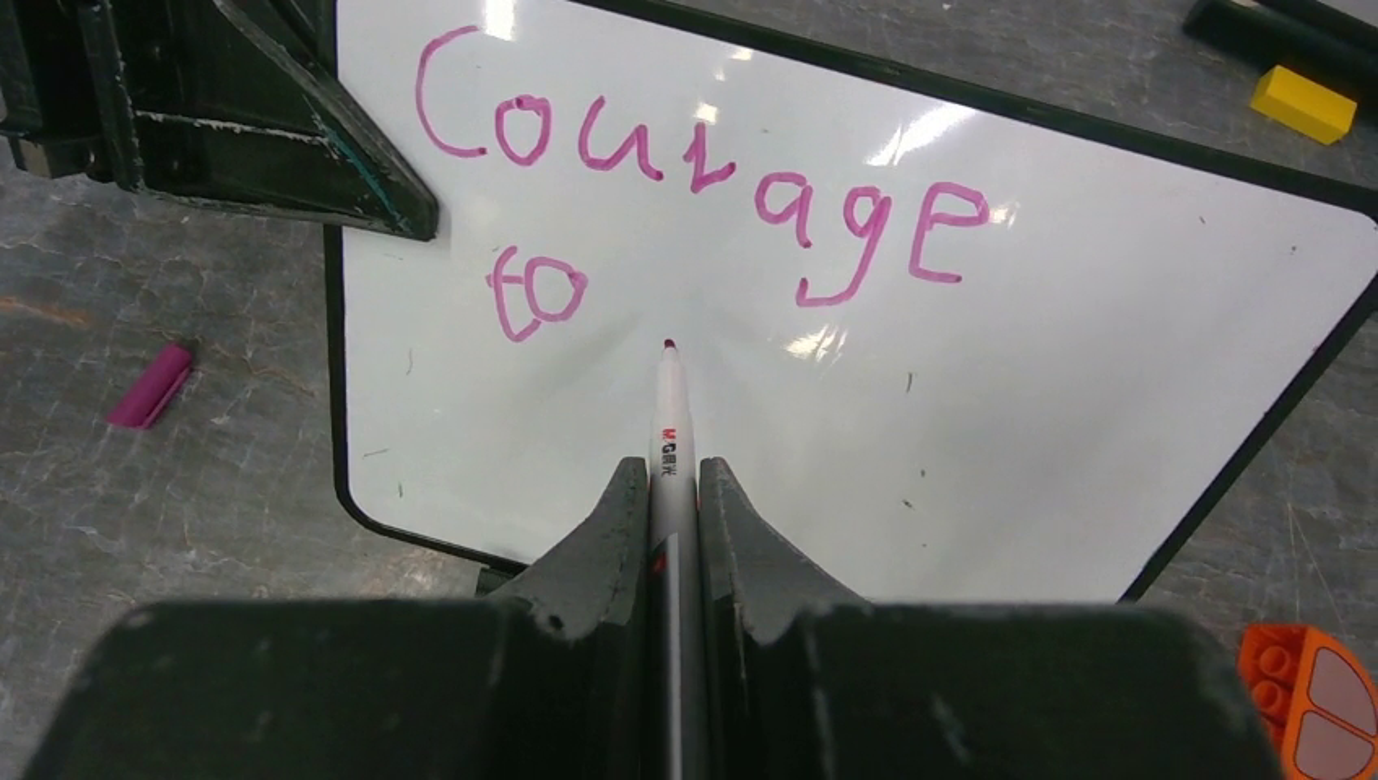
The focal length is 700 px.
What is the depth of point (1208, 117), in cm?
41.1
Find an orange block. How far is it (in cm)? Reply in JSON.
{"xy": [1308, 683], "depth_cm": 28.4}
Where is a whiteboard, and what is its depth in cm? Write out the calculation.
Location: (979, 410)
Edge pixels: (339, 260), (1307, 361)
Apparent size = √((1307 − 339)² + (361 − 260)²) = 973 px
Real size ≈ 29.2 cm
Distance from the camera = focal length × real size ÷ apparent size = 700 × 29.2 ÷ 973 = 21.0 cm
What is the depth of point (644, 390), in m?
0.234
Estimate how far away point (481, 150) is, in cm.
20.2
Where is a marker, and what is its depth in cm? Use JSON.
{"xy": [676, 743], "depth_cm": 8.0}
